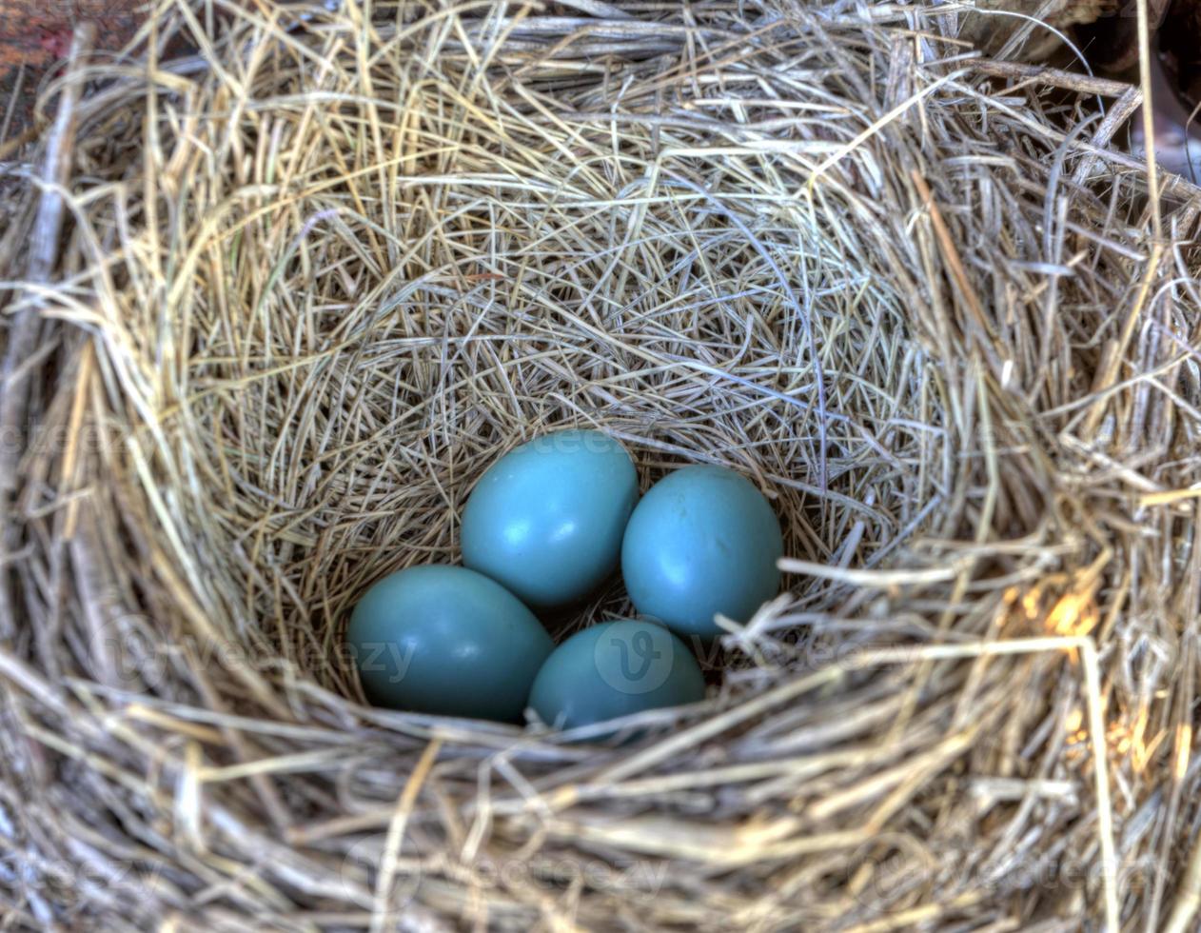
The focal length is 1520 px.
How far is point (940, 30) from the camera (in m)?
0.23
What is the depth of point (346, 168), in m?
0.21
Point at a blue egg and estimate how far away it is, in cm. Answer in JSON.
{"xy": [447, 645], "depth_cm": 20.2}
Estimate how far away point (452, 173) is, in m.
0.22
